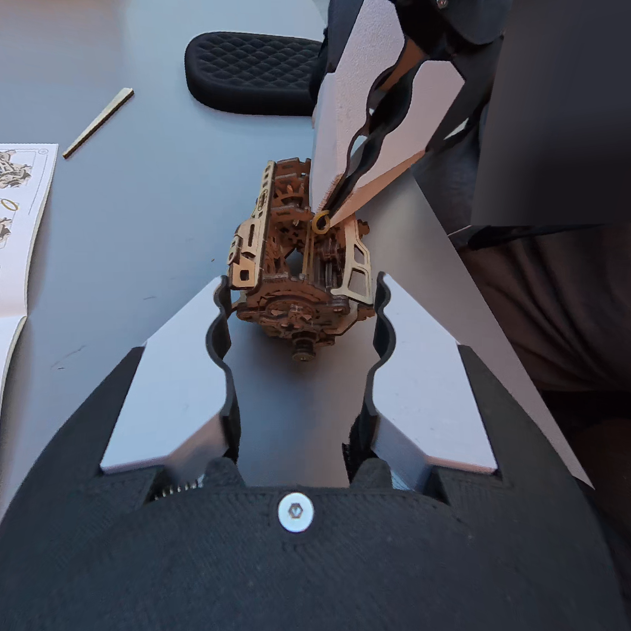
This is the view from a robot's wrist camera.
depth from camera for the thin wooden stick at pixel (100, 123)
Depth: 24.1 centimetres.
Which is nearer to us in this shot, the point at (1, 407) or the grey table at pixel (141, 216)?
Should be the point at (1, 407).
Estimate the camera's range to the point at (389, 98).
16.0 centimetres.
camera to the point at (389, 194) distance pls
Estimated at 27.1 centimetres.
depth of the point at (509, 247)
Depth: 27.2 centimetres.
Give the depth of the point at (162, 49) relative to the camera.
Depth: 30.8 centimetres.
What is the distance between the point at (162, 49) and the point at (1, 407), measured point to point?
Just about 37.3 centimetres.
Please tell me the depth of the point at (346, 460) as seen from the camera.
It's roughly 16.6 centimetres from the lens.
